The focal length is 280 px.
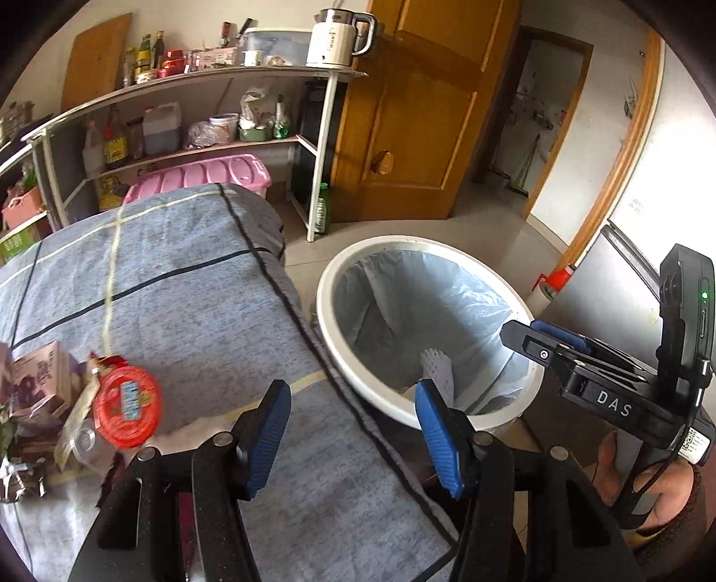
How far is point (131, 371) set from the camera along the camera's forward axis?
0.11 m

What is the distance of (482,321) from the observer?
331 millimetres

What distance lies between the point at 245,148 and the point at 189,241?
3.465ft

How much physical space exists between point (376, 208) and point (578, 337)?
49.81 inches

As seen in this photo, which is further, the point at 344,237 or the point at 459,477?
the point at 344,237

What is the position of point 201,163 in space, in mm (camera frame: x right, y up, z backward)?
(-625, 613, -872)

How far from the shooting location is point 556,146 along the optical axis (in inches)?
59.29

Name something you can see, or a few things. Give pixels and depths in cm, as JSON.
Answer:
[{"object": "red round wrapper", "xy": [127, 408], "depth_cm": 10.2}, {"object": "blanket-covered worktop", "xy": [178, 291], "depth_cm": 20.6}]

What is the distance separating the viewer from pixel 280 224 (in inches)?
18.72

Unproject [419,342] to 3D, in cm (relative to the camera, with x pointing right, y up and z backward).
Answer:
(9.3, -4.2, -38.4)

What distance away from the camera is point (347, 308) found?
32.5 cm

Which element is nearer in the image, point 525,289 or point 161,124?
point 161,124

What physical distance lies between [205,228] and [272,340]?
0.18m

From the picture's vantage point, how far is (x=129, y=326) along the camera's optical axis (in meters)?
0.17

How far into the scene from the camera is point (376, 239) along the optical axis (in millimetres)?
313

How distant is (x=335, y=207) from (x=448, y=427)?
1257mm

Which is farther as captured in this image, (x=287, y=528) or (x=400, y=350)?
(x=400, y=350)

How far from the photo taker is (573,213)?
165.4 cm
